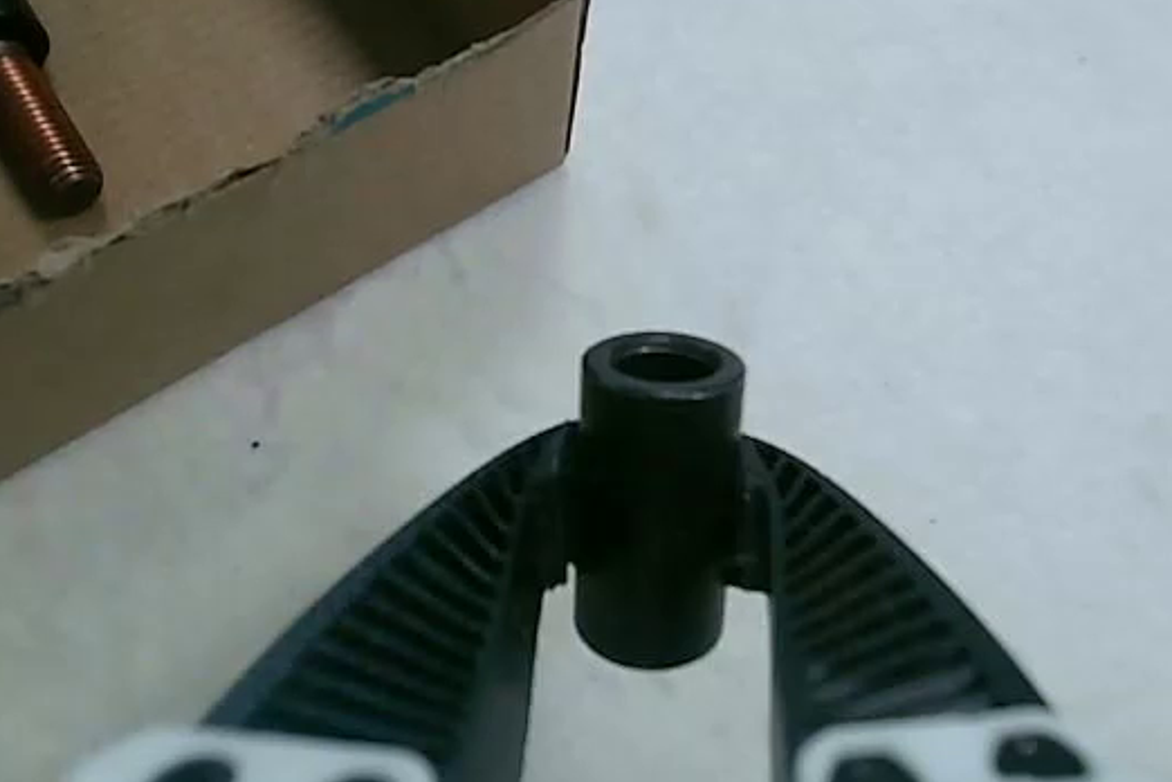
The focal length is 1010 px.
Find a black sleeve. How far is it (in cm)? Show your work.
Position in the image: (661, 482)
Edges: (650, 668), (665, 334)
Size in pixels = √((665 - 650)² + (668 - 334)²) = 334 px
Actual size ≈ 4.3 cm
Distance = focal length · actual size / size in pixels = 1010 · 4.3 / 334 = 13.0 cm
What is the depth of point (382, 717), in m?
0.085
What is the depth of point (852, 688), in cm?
8.8
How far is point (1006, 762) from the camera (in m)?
0.077
